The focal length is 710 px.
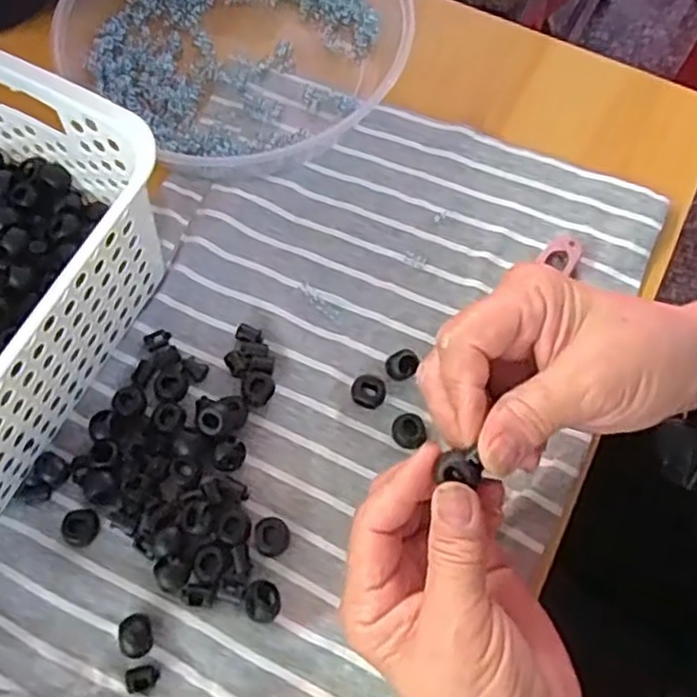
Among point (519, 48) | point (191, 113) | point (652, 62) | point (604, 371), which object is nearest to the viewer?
point (604, 371)

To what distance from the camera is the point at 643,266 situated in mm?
423

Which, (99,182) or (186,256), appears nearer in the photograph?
(99,182)

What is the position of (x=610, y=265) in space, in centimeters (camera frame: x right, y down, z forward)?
(15.0, -5.0, 42.4)

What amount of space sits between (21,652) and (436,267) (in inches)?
11.29

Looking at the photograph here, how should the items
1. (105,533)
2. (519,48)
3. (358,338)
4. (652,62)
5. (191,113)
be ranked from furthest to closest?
(652,62), (519,48), (191,113), (358,338), (105,533)

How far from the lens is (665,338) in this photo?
29.8 centimetres

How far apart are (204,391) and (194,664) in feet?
0.418

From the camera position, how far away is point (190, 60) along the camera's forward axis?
0.456 meters

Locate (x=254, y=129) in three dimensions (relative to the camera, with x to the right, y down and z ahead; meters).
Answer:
(-0.060, -0.141, 0.441)

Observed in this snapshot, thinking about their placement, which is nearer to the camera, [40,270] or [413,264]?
[40,270]

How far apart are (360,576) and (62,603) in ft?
0.486

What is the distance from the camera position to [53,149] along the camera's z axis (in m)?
0.365

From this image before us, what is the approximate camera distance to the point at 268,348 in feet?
1.288

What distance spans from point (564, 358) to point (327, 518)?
0.144 metres

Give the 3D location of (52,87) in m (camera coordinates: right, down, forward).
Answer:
(-0.139, -0.122, 0.311)

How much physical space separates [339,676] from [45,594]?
0.142 metres

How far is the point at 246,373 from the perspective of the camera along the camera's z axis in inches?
14.96

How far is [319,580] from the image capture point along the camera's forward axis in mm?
358

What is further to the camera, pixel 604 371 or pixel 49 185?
pixel 49 185

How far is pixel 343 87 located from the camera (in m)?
0.469

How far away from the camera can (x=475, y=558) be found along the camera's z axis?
0.289 metres

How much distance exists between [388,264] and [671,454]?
0.170m
